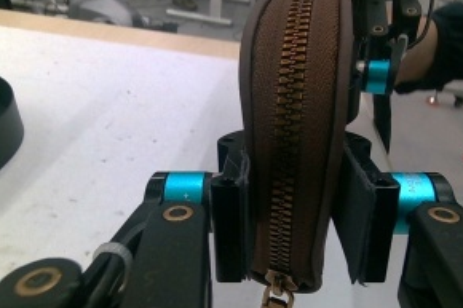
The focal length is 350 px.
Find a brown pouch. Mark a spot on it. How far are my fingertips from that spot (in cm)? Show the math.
Where the fingertips would meet: pixel (291, 175), depth ≈ 11.2 cm
Brown pouch: pixel (296, 40), depth ≈ 8.4 cm
Forward = object depth - fingertip depth = 8.4 - 11.2 = -2.8 cm
Right of the fingertips ≈ -0.2 cm
Down from the fingertips ≈ -3.5 cm
Total distance = sqrt(forward^2 + right^2 + down^2) = sqrt((-2.8)^2 + (-0.2)^2 + (-3.5)^2) = 4.5 cm
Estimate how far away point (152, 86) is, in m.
0.35
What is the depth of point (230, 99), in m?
0.35
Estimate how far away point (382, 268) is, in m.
0.08
